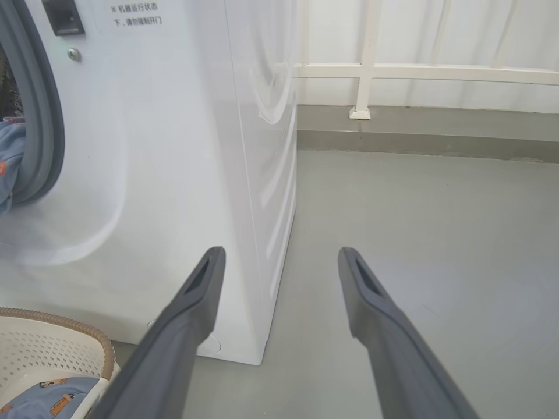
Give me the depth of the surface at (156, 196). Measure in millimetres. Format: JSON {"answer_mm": 231}
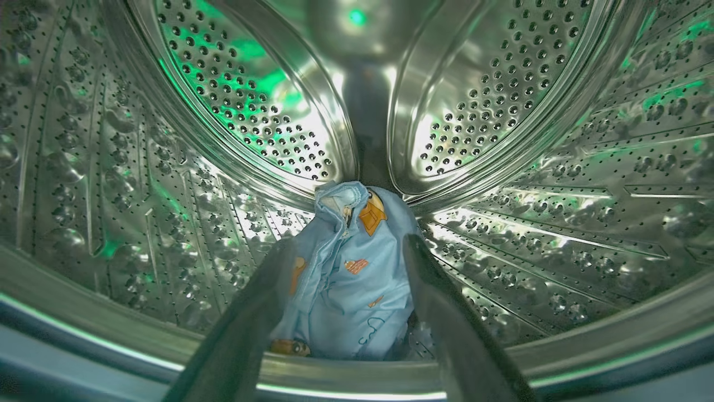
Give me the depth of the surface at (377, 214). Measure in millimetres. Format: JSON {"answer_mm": 280}
